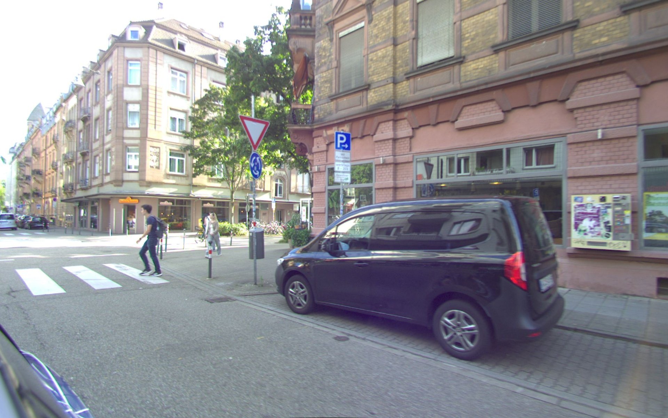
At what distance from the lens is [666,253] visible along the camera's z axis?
239 inches

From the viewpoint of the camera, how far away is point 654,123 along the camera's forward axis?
20.6 ft

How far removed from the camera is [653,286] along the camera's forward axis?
6147 mm

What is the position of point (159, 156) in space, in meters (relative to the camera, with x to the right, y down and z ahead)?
(-14.37, -4.26, 29.54)

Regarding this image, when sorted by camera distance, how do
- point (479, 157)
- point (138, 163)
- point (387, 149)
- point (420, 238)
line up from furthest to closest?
point (138, 163)
point (479, 157)
point (387, 149)
point (420, 238)

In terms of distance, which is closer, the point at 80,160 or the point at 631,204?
the point at 631,204

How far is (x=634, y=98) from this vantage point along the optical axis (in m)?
6.50

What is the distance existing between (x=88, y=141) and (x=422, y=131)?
38.4 m

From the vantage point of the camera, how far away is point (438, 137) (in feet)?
30.3

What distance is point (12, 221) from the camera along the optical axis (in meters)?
36.5

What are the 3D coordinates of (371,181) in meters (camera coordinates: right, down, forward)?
(1.27, -0.77, 10.48)

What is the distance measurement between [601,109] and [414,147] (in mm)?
4134

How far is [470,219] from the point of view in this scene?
3.85m

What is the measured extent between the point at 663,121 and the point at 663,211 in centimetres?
156

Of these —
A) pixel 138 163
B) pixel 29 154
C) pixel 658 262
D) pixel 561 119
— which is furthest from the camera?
pixel 29 154

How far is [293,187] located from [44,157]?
44176mm

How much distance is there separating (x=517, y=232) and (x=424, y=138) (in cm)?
630

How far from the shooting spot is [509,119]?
803 centimetres

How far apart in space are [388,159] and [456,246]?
6352mm

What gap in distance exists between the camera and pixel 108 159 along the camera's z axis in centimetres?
3125

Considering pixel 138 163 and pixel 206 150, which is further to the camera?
pixel 138 163

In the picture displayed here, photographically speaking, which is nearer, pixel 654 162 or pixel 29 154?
pixel 654 162

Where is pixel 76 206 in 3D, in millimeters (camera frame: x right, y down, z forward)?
(-27825, -130, 38287)
